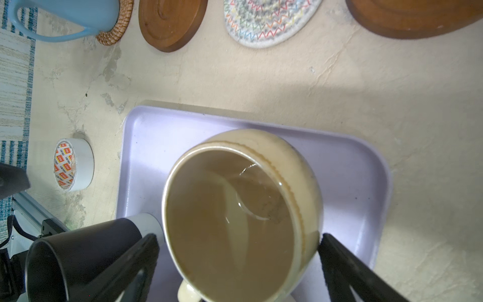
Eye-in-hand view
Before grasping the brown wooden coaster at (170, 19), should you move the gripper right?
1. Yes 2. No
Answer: 2
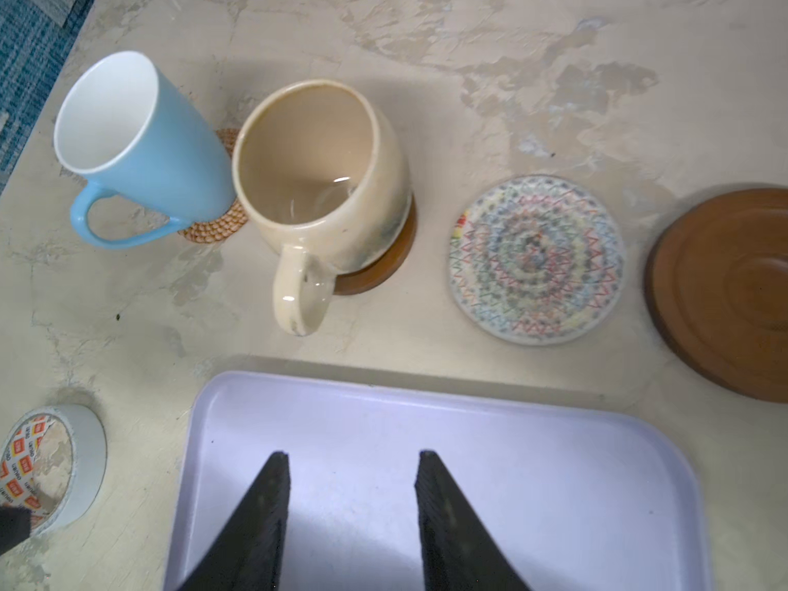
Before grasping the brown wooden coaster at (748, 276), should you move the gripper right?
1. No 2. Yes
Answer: 2
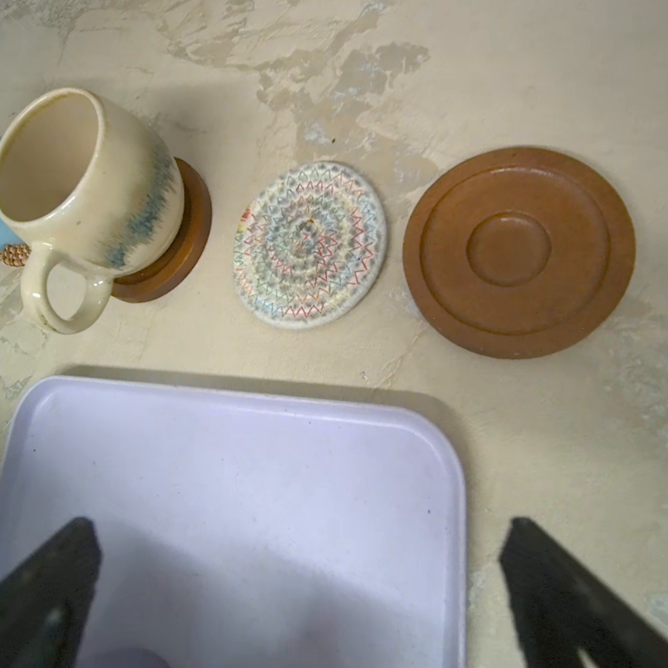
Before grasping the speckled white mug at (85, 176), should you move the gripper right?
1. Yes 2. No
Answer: 2
